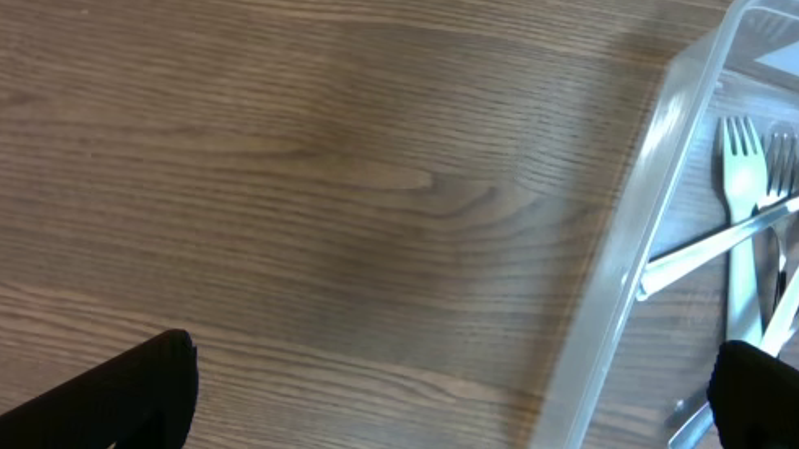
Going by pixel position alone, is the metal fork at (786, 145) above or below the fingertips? In the photo, the metal fork at (786, 145) is above the fingertips.
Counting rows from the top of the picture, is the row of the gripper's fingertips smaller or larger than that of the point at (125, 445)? The row number is smaller for the gripper's fingertips.
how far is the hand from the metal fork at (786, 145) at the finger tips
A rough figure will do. About 31 cm from the metal fork at (786, 145).
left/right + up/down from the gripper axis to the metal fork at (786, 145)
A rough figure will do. It's 20 cm right and 6 cm down.
